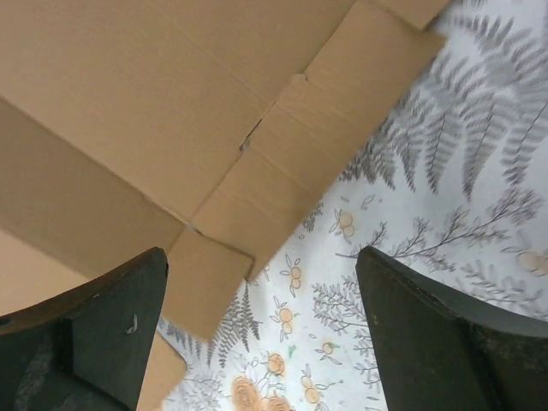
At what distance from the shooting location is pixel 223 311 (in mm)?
210

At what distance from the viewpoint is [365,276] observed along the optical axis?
142 mm

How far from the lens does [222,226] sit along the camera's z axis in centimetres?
23.1

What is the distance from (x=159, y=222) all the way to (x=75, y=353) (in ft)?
0.534

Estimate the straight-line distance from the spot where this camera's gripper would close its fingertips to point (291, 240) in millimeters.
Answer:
140

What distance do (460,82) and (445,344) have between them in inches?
6.68

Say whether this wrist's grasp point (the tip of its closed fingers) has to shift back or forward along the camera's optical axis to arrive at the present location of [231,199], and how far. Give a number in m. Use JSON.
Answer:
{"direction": "forward", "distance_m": 0.083}

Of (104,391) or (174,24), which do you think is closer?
(104,391)

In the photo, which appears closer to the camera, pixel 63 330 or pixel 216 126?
pixel 63 330

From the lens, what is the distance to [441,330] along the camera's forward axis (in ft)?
0.263

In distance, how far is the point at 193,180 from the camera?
0.234 metres

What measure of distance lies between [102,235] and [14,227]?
1.88 inches

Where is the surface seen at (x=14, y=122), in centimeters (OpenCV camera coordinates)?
(-14.8, -4.7, 20.5)

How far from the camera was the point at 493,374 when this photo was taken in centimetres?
6.2

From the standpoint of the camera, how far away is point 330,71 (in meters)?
0.223

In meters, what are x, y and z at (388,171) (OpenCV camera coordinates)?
(0.071, -0.021, 0.232)

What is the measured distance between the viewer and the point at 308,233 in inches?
10.86

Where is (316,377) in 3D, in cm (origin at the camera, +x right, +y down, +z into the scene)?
(3.1, 12.7, 27.2)

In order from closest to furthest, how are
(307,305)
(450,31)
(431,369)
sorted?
(431,369), (450,31), (307,305)

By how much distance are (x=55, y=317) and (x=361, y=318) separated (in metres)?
0.204

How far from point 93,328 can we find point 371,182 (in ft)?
0.628

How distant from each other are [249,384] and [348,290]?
141mm

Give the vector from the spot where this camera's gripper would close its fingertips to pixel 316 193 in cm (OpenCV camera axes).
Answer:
(3.0, -2.7, 7.4)

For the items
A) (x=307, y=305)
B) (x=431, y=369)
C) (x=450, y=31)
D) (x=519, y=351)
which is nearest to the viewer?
(x=519, y=351)

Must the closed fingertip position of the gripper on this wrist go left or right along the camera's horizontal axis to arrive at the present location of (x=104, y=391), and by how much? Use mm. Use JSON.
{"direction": "left", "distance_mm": 37}

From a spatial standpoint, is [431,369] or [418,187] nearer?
[431,369]

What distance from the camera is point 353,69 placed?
22.1cm
